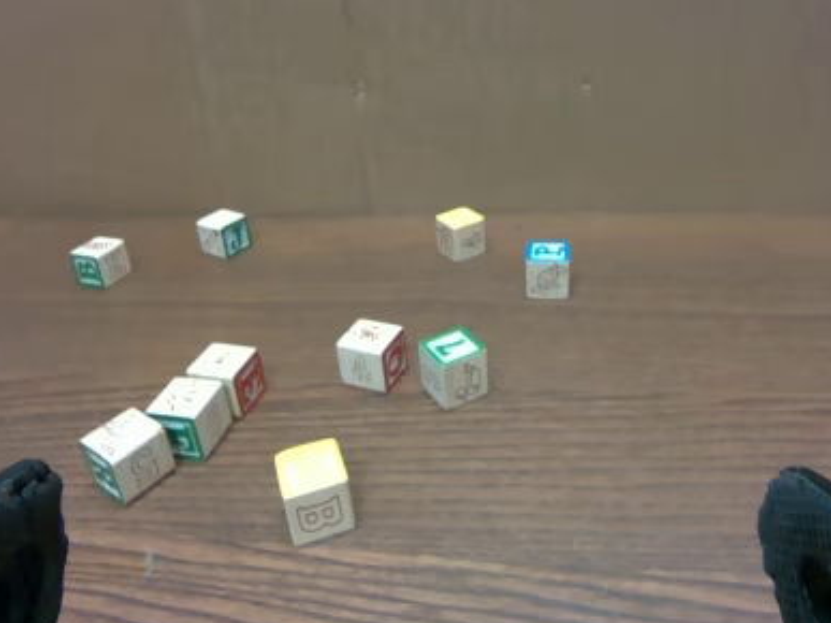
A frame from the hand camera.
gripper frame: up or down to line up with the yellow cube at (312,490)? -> Down.
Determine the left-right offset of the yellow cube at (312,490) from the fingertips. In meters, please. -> Left 0.053 m.
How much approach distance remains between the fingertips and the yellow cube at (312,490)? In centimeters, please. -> Approximately 16.0 cm.
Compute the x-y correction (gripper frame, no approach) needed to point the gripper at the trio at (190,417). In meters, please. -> Left 0.125 m and down 0.159 m.
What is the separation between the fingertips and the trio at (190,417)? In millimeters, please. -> Approximately 295 mm.
